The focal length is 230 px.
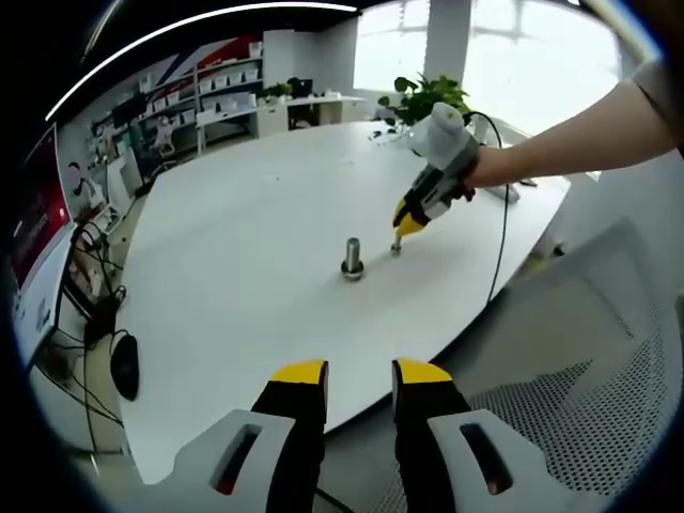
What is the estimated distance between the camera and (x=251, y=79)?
332.1cm

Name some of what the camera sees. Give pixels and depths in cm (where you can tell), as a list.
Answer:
- black cable (504, 226)
- stud (353, 260): 32.8 cm
- washer (395, 250): 39.1 cm

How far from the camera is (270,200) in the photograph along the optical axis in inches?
20.08

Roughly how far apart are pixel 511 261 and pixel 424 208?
0.263 metres

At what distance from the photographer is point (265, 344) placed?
266mm

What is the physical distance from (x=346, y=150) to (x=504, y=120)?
86.13 inches

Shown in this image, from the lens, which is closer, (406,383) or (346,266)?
(406,383)

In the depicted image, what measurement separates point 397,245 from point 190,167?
963mm

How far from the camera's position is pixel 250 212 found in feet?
1.557

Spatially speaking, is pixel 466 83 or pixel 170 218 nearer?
pixel 170 218

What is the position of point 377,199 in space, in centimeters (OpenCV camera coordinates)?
(5.1, -14.7, 52.5)

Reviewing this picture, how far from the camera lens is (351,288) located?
34.0cm

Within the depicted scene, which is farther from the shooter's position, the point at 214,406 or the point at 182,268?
the point at 182,268

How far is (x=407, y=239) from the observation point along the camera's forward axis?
0.424 metres

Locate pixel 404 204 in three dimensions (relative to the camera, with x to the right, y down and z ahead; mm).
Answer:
(75, -88, 340)

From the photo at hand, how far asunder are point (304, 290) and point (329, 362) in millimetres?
120

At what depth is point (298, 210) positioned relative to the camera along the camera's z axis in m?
0.483

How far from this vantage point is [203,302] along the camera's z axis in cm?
30.1
